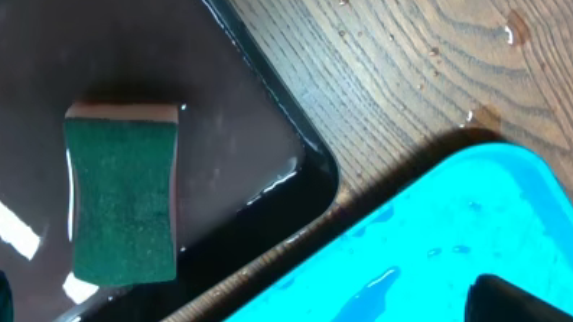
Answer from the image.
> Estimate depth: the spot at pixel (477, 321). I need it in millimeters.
98
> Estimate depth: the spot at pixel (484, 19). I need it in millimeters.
267
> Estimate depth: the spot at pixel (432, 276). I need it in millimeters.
317
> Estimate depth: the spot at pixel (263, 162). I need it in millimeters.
266
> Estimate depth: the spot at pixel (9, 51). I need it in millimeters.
218
